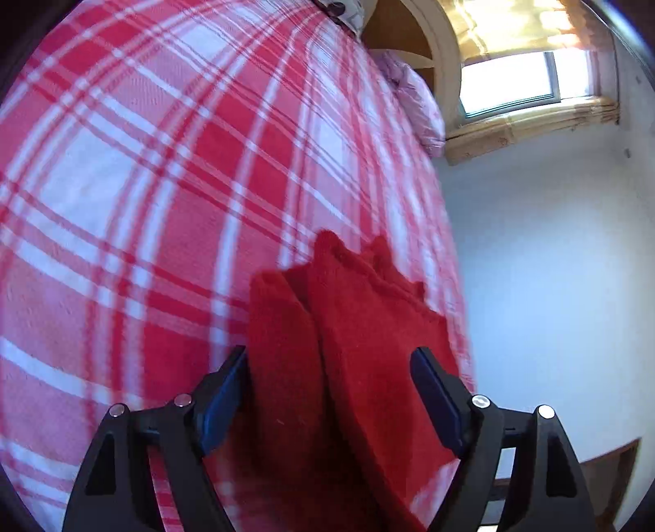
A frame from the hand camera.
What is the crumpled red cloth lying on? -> A bed
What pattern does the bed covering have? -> It has a plaid pattern of crossing stripes.
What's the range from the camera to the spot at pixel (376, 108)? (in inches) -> 20.9 inches
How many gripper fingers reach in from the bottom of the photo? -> There are two gripper fingers.
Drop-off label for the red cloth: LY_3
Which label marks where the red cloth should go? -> LY_3
